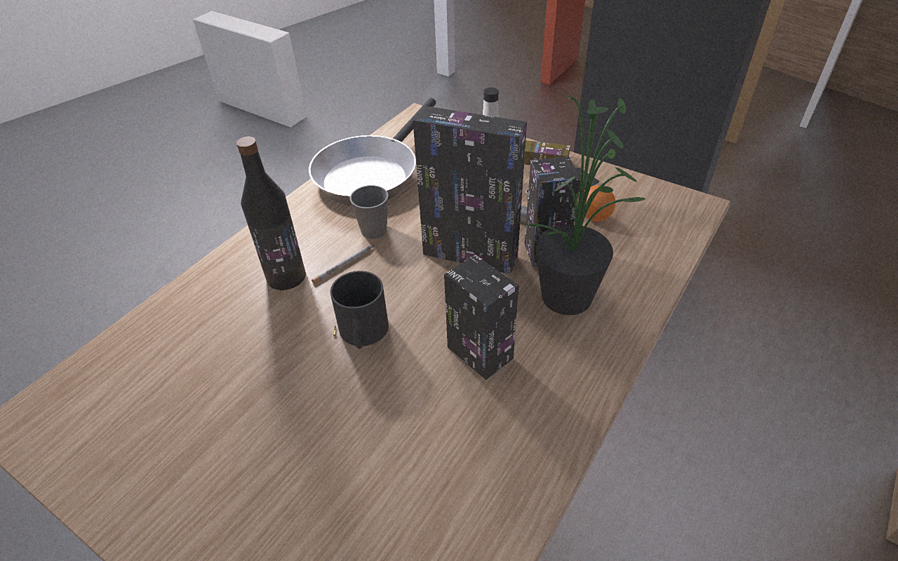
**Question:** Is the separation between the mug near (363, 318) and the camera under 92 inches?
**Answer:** Yep.

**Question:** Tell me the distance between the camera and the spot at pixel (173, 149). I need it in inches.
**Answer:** About 125 inches.

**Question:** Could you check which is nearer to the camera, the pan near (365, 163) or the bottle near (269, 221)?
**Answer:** The bottle.

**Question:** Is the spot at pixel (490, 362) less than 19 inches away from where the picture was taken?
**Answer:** Nope.

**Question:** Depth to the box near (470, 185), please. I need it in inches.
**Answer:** About 42 inches.

